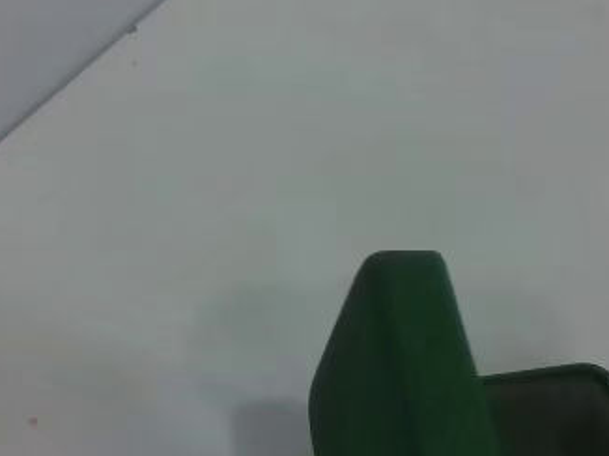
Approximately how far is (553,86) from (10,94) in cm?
17.6

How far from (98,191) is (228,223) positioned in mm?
42

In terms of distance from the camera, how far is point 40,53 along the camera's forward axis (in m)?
0.36

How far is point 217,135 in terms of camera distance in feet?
1.20

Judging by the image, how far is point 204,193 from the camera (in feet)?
1.15

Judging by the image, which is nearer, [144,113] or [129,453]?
[129,453]

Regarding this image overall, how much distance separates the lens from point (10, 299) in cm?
32.3

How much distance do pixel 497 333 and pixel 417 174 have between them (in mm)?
62

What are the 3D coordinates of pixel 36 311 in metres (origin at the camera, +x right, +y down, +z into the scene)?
(-0.076, 0.024, 0.321)

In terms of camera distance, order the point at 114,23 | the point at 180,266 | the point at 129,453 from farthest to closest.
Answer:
the point at 114,23 → the point at 180,266 → the point at 129,453

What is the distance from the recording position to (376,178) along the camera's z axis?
1.165ft

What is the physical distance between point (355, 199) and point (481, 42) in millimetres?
83

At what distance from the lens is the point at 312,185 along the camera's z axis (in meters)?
0.35

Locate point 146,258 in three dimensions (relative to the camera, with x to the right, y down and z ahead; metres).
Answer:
(-0.047, 0.009, 0.334)

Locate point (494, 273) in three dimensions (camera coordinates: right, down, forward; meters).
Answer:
(0.055, 0.013, 0.333)

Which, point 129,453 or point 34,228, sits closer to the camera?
point 129,453

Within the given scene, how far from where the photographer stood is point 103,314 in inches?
12.63

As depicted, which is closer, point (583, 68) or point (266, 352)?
point (266, 352)

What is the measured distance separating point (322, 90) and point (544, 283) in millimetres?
100

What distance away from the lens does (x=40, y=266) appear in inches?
13.04

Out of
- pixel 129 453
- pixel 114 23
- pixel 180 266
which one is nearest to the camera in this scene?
pixel 129 453

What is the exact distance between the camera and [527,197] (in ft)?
1.15
